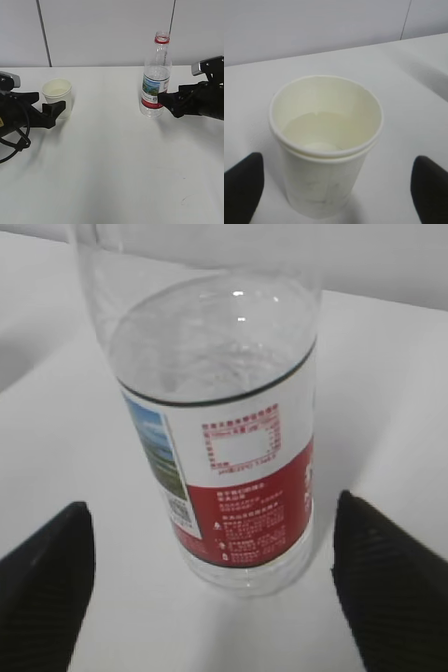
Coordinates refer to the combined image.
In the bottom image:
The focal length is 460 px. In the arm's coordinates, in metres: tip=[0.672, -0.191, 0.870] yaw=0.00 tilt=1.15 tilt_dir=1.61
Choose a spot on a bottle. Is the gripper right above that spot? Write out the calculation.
Bottle: pixel (216, 431)
Where the gripper would land: (228, 646)
Gap right in the picture ~ 0.002 m
Gap up in the picture ~ 0.025 m
Picture right, in the arm's axes = (cos(yaw), sin(yaw)) = (cos(0.00), sin(0.00)) = (1.000, 0.000)
Picture up, in the arm's axes = (-sin(yaw), cos(yaw)) = (0.000, 1.000)
Move = gap right * picture right + gap up * picture up = 0.002 * (1.000, 0.000) + 0.025 * (0.000, 1.000) = (0.002, 0.025) m
New position = tip + move = (0.672, -0.191) + (0.002, 0.025) = (0.674, -0.166) m
Length of the move = sqrt(0.002**2 + 0.025**2) = 0.025 m
Lined up (within 0.02 m)? 0.025 >= 0.02, so no
